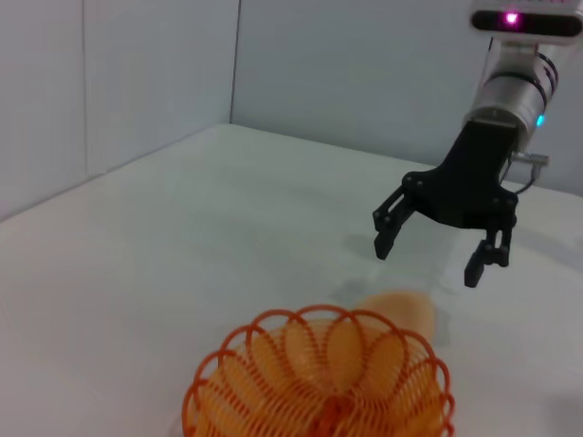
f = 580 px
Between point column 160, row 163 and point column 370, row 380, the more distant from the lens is point column 160, row 163.
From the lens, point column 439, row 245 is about 64.5 cm away.
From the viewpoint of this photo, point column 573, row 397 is 43.6 cm away.
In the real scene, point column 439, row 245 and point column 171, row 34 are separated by 42.5 cm, point to point.
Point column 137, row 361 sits 40.7 cm from the camera.
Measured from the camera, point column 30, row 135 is 55.9 cm away.
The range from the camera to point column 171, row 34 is 74.2 cm.
